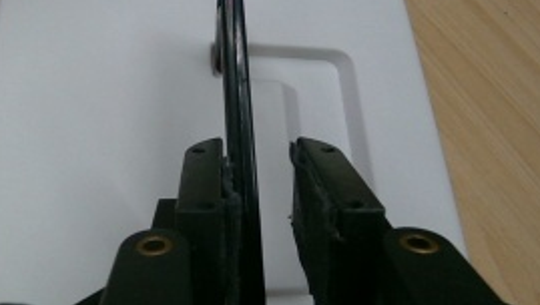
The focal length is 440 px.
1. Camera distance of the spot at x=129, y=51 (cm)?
Around 16.3 cm.
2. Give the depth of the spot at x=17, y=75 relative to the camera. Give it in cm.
Approximately 14.7 cm.
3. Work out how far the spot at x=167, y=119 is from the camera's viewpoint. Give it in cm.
I'd say 15.8 cm.
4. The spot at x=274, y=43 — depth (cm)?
It's about 18.0 cm away.
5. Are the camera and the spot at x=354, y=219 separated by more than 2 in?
yes
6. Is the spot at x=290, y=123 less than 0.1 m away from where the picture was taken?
no
